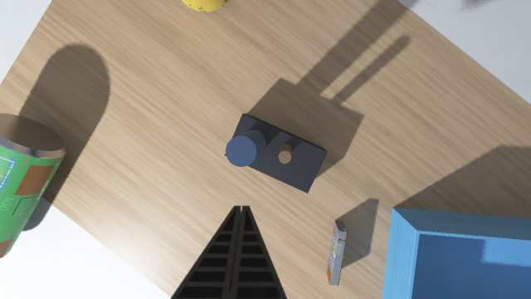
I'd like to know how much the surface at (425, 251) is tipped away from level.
0°
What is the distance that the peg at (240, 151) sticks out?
7.0 centimeters
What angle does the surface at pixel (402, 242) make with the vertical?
0°
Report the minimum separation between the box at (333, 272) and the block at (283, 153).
4.1 centimeters
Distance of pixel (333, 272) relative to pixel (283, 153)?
12.8 centimeters
